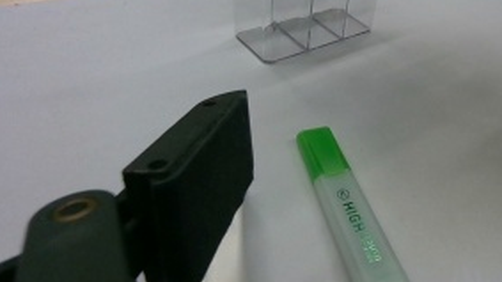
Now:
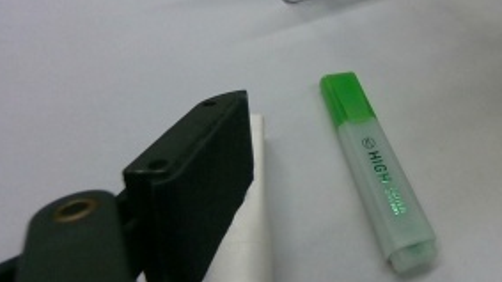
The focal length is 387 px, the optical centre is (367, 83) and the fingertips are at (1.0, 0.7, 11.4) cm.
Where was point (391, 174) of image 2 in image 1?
[365, 224]
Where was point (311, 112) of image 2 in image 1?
[288, 167]
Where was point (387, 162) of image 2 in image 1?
[361, 212]
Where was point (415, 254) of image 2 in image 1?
out of view
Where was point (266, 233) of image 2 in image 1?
out of view
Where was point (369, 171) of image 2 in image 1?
[345, 221]
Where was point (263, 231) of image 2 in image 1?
out of view
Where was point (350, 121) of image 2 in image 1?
[325, 174]
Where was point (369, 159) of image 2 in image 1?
[344, 210]
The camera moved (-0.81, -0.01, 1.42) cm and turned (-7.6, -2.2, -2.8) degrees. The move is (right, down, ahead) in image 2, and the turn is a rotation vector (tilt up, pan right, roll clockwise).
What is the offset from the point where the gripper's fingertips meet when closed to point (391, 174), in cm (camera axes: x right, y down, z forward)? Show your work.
Same point in image 1: (365, 224)
Lens distortion: small
Corrected for the turn = (365, 224) rotated by (7.6, 2.2, 2.8) degrees = (374, 168)
Parallax in x = 374 − 391 = -17 px
Pixels from centre = 374 − 367 = 7 px
Depth = (focal length × move right − pixels from centre × move ahead) / parallax = (387 × (-0.81) − 7 × 1.42) / (-17) = (-313.47 − 9.94) / (-17) = -323.41 / (-17) = 19.0 cm
Right of the camera = (x − centre x) × depth / focal length = (391 − 367) × 19.0 / 387 = 1.2 cm
Down from the camera = (y − centre y) × depth / focal length = (174 − 83) × 19.0 / 387 = 4.5 cm
Offset = (right, down, depth) − fingertips = (1.2, 4.5, 19.0) − (1.0, 0.7, 11.4) = (0.2, 3.8, 7.6) cm
Is that point where the fingertips would close? no
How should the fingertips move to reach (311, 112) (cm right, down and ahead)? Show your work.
Same point in image 1: (288, 167)
Lens distortion: small
Corrected for the turn = (288, 167) rotated by (7.6, 2.2, 2.8) degrees = (302, 111)
Parallax in x = 302 − 311 = -9 px, too small to triangulate
Depth by eye ≈ 23.5 cm
Right of the camera = (x − centre x) × depth / focal length = (311 − 367) × 23.5 / 387 = -3.4 cm
Down from the camera = (y − centre y) × depth / focal length = (112 − 83) × 23.5 / 387 = 1.8 cm
Offset = (right, down, depth) − fingertips = (-3.4, 1.8, 23.5) − (1.0, 0.7, 11.4) = (-4.4, 1.1, 12.1) cm
Is that point where the fingertips would close? no
